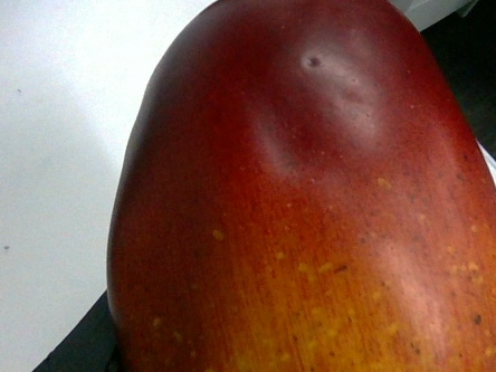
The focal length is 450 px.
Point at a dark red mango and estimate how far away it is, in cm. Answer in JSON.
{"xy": [311, 232], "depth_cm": 6.1}
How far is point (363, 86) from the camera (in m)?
0.07
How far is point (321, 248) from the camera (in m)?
0.06
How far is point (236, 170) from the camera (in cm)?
6.4
